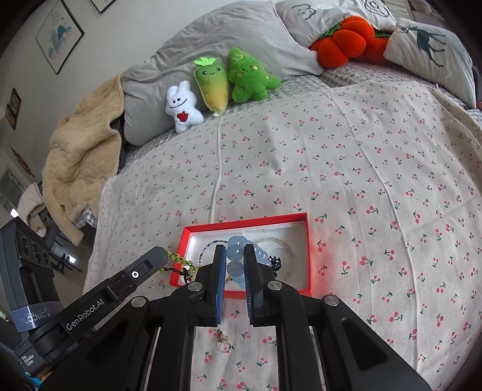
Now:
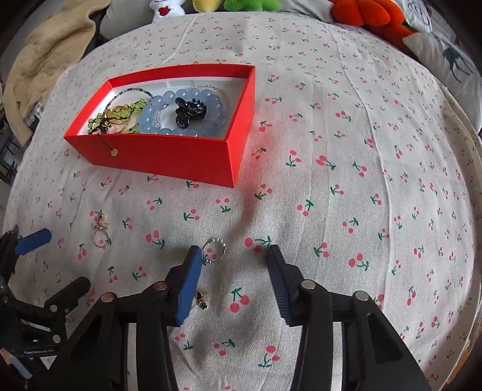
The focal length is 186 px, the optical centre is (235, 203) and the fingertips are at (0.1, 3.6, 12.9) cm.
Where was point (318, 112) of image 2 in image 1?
[354, 217]
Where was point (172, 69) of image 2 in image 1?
[244, 222]
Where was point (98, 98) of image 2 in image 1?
[183, 245]
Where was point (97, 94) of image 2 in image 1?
[181, 242]
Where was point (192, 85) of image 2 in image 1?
[264, 233]
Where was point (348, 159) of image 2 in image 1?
[380, 250]
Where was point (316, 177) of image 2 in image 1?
[361, 276]
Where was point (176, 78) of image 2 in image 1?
[248, 227]
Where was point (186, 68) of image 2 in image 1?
[255, 220]
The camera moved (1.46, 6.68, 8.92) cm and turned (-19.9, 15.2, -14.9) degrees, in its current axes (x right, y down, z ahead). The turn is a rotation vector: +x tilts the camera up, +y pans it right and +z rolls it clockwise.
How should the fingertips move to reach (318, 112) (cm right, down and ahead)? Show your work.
Same point in image 1: (354, 217)
Lens distortion: too large to triangulate
Depth: about 16.4 cm
Right of the camera: about 8.7 cm
Down from the camera: about -9.6 cm
Offset = (right, down, depth) - fingertips = (8.7, -9.6, 16.4) - (0.1, 3.6, 12.9) = (8.6, -13.2, 3.5) cm
Would closing now pinch that exact spot? no
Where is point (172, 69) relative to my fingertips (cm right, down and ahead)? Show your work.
Same point in image 1: (244, 222)
Lens distortion: too large to triangulate
Depth: about 13.8 cm
Right of the camera: about -6.2 cm
Down from the camera: about -13.1 cm
Offset = (right, down, depth) - fingertips = (-6.2, -13.1, 13.8) - (0.1, 3.6, 12.9) = (-6.3, -16.7, 0.9) cm
Would closing now pinch that exact spot? no
